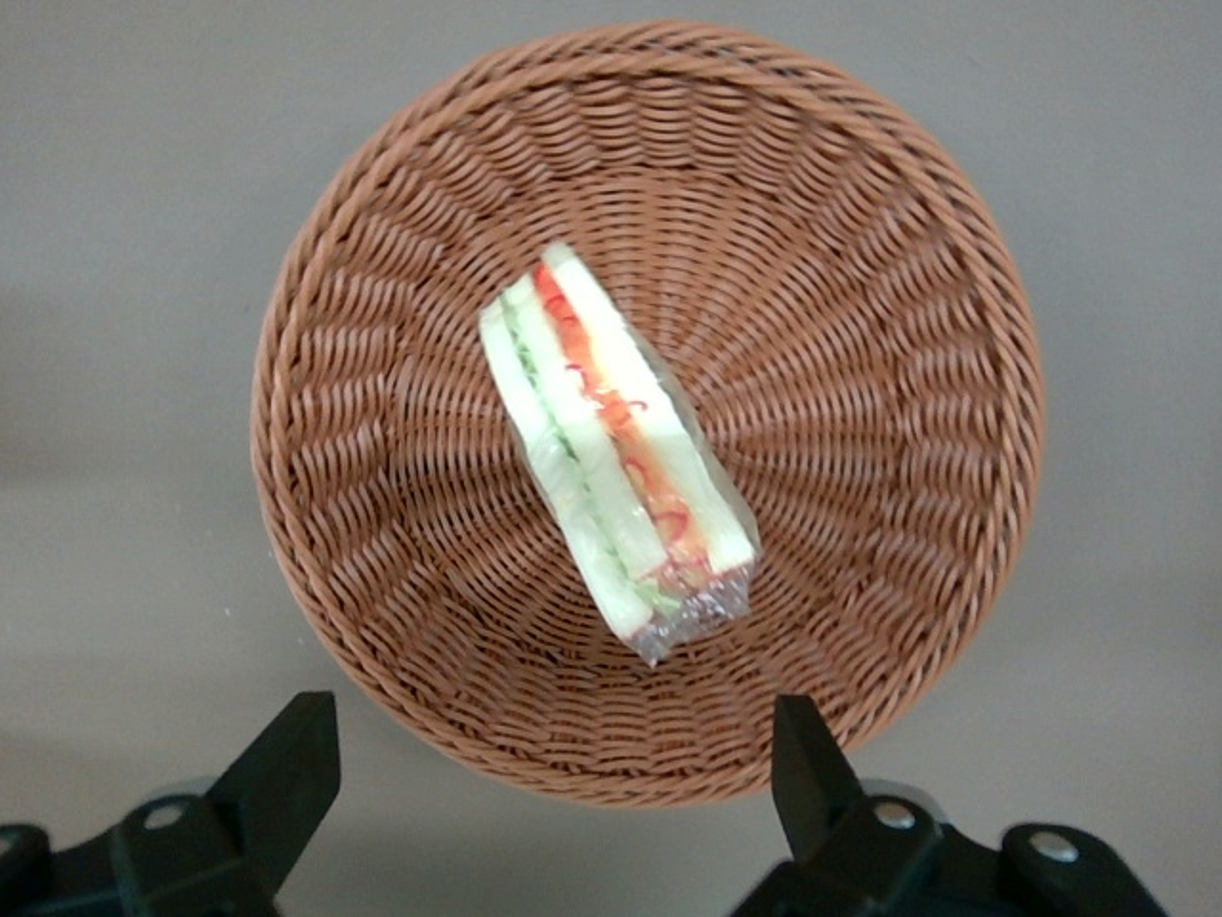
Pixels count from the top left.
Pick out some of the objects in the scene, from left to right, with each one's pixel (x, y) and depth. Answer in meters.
1. wrapped sandwich: [659, 535]; 0.209 m
2. brown wicker basket: [846, 321]; 0.305 m

